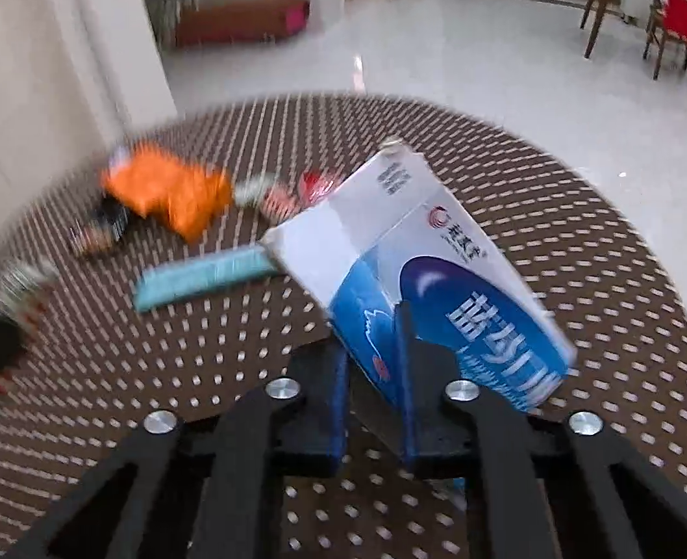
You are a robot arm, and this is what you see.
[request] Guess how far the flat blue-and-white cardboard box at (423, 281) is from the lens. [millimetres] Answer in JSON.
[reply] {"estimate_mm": 111}
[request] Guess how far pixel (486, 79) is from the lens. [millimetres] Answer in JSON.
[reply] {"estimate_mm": 1897}
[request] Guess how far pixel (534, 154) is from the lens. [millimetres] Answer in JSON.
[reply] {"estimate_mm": 256}
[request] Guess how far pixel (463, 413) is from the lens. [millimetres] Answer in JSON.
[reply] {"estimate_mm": 74}
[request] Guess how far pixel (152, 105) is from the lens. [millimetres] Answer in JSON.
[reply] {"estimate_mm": 1640}
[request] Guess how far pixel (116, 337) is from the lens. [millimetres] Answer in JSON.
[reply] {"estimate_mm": 210}
